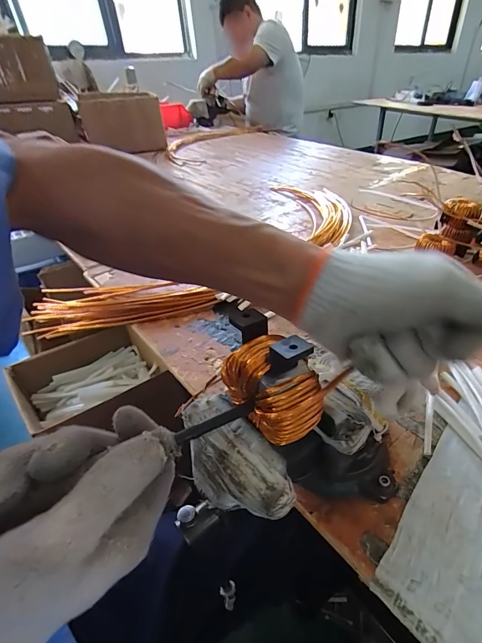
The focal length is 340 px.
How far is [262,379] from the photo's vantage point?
0.688ft

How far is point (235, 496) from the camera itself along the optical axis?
0.683 ft

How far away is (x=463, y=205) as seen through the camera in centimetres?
70.5

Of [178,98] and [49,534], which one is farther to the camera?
[178,98]

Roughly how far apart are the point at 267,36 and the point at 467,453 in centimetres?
235.4

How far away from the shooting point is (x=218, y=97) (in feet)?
7.50

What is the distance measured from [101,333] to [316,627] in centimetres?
102.8

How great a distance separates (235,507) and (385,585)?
0.487 ft

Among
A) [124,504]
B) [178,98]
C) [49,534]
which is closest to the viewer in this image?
[49,534]

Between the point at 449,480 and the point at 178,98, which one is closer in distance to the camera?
the point at 449,480

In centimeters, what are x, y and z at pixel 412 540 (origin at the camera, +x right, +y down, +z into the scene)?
(15.3, 19.6, 25.7)

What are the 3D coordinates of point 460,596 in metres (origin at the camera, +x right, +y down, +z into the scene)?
(0.176, 0.221, 0.218)

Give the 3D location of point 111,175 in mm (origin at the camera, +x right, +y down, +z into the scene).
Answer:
(-90, -99, 292)

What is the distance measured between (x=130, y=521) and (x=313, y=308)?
0.565 ft

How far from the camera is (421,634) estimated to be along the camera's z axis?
0.670ft

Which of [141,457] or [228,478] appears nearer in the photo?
[141,457]

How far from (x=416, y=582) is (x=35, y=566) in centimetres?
27.1

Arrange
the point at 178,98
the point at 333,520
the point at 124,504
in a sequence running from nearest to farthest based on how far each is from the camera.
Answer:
1. the point at 124,504
2. the point at 333,520
3. the point at 178,98

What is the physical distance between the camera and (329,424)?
0.766ft

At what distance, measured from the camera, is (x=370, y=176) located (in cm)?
129.0

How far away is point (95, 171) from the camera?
0.968 feet

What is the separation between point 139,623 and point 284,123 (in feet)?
8.64

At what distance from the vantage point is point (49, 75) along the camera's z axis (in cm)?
159.6
